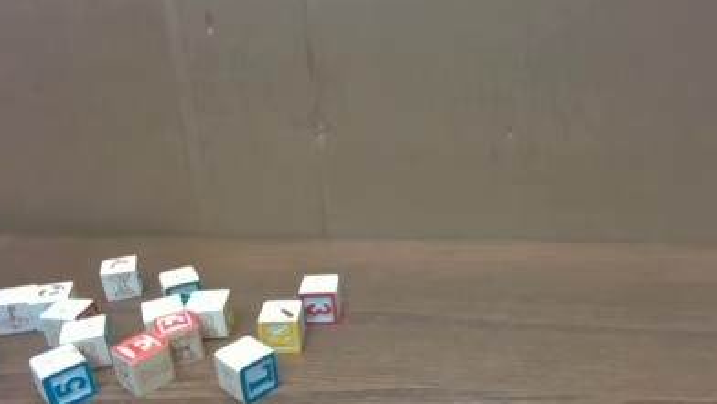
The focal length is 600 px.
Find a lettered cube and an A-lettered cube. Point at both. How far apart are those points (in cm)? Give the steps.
Lettered cube: at (282, 313), depth ~ 44.9 cm
A-lettered cube: at (63, 375), depth ~ 40.1 cm
Difference across the image ~ 14.7 cm
Depth difference = 44.9 - 40.1 = 4.8 cm
Total distance = sqrt(difference across the image**2 + depth difference**2) = sqrt(14.7**2 + 4.8**2) = 15.5 cm
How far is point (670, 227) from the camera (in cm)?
59.1
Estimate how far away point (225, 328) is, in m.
0.462
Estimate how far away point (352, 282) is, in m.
0.554
